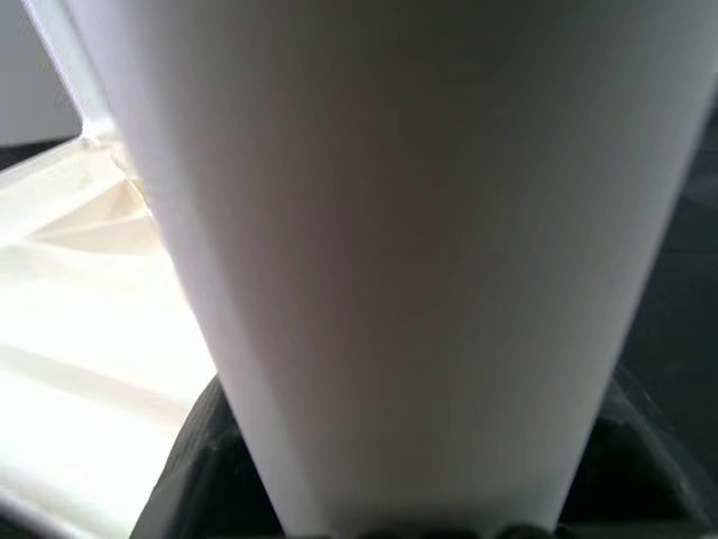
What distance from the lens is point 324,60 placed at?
0.116 ft

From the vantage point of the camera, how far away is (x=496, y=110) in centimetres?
3.7

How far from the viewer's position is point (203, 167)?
0.142 feet

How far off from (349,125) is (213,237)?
0.02 meters

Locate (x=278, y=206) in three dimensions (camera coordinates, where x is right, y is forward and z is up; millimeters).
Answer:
(-7, 42, 5)

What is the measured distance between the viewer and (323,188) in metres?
0.04

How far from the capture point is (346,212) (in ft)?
0.14

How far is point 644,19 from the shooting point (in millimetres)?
36

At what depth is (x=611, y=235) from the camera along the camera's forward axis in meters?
0.05

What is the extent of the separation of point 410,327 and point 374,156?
0.71 inches

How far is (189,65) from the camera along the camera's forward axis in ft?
0.12

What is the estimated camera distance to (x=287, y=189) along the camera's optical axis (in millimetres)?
41

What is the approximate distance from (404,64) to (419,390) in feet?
0.11

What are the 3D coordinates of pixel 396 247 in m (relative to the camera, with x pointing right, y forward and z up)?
(0.003, 0.042, 0.002)

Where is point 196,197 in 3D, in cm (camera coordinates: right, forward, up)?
(-1.6, 4.6, 0.7)

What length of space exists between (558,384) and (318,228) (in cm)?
3.5
